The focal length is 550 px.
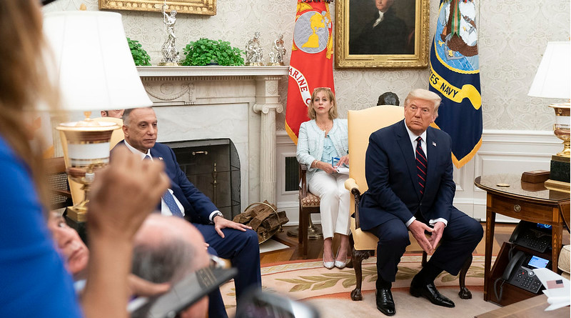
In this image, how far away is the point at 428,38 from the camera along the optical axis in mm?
5637

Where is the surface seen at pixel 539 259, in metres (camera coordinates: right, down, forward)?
(1.59, 0.63, 3.42)

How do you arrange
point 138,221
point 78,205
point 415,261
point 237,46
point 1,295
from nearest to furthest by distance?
point 1,295 < point 138,221 < point 78,205 < point 415,261 < point 237,46

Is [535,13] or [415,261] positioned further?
[535,13]

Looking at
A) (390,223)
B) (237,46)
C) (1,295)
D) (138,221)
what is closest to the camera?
(1,295)

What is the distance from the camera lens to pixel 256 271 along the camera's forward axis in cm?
314

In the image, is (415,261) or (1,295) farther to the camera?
(415,261)

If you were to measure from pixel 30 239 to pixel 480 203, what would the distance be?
5.59 meters

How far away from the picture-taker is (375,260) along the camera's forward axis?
14.6 feet

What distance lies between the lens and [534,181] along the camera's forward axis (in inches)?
145

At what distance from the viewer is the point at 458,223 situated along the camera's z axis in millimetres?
3598

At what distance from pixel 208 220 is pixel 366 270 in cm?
150

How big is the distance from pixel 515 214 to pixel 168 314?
3034mm

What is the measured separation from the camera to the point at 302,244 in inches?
182

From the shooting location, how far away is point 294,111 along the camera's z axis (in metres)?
5.17

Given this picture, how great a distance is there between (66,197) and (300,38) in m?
2.78

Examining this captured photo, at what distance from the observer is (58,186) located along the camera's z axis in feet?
10.4

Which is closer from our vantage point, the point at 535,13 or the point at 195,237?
the point at 195,237

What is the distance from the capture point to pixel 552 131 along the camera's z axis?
5477 mm

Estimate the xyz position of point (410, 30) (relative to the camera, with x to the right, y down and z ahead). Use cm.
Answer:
(129, -133, 565)

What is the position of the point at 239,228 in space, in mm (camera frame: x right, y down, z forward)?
(-268, 404, 3178)

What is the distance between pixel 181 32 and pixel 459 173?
316cm

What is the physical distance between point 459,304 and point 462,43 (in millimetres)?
2605
